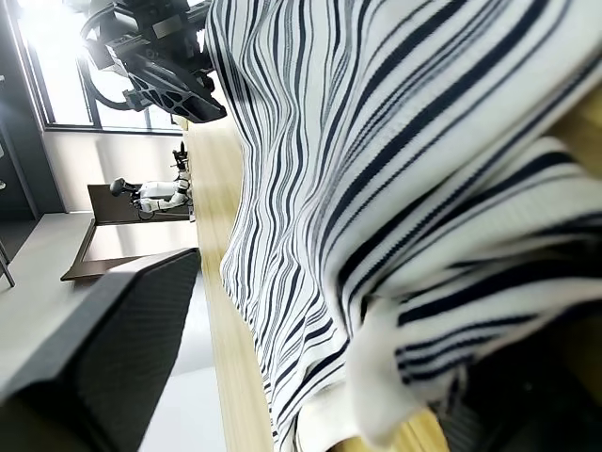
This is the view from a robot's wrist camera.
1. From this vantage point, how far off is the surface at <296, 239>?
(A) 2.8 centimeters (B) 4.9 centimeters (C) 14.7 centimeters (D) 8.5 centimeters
(C) 14.7 centimeters
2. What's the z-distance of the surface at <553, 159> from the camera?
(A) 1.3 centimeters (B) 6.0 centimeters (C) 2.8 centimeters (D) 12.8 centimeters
(B) 6.0 centimeters
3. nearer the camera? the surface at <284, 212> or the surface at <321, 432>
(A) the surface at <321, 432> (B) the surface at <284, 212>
(A) the surface at <321, 432>
